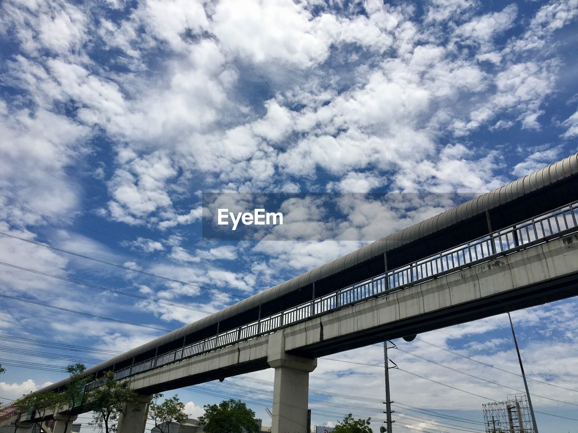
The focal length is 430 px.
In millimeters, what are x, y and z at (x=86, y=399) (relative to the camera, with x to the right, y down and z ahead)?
(-20571, 18603, 43844)

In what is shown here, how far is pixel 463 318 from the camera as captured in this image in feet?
59.3

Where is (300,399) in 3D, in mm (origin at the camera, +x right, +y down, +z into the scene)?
(651, 9991, 23547)

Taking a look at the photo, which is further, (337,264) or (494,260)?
(337,264)

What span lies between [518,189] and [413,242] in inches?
199

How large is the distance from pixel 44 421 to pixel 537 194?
80941mm

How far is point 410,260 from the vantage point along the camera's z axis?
70.2 ft

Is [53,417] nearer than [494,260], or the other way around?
[494,260]

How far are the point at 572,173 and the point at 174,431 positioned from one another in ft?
265

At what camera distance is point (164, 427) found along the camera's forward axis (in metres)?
74.6

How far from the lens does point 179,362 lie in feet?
110

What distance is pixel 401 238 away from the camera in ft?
64.7

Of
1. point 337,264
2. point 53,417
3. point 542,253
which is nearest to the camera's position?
point 542,253

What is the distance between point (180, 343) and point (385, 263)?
2682 cm

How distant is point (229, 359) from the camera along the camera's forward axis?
2783cm

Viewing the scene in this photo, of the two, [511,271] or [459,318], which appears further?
[459,318]

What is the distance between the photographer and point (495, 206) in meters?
16.6

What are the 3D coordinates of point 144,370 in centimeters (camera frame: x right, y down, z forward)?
(-1311, 1405, 3931)

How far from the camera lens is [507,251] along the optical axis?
15062mm

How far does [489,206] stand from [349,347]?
10.6 m

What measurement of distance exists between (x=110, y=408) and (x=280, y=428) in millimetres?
24487

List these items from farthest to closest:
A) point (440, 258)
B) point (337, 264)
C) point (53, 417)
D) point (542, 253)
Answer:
point (53, 417) > point (337, 264) > point (440, 258) > point (542, 253)

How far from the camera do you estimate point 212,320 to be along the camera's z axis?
3238 cm
